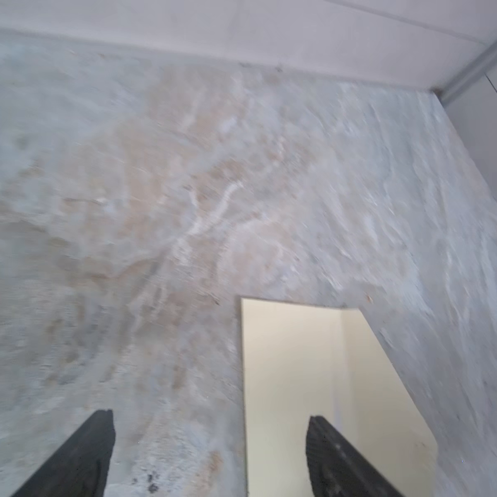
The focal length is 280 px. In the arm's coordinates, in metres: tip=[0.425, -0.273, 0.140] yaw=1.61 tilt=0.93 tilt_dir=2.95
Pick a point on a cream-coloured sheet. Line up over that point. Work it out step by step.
Cream-coloured sheet: pixel (299, 365)
Where the gripper would land: (156, 412)
Error right in the image ≈ 0.121 m
Error up in the image ≈ 0.031 m
Image right, in the arm's axes = (cos(yaw), sin(yaw)) = (cos(1.61), sin(1.61)) = (-0.039, 0.999)
Image up, in the arm's axes = (-sin(yaw), cos(yaw)) = (-0.999, -0.039)
Move = error right × image right + error up × image up = 0.121 × (-0.039, 0.999) + 0.031 × (-0.999, -0.039) = (-0.036, 0.120) m
Target = tip + move = (0.425, -0.273) + (-0.036, 0.120) = (0.389, -0.153) m
Distance to move = √((-0.036)² + 0.120²) = 0.125 m
Already lined up (within 0.02 m)? 0.125 ≥ 0.02, so no
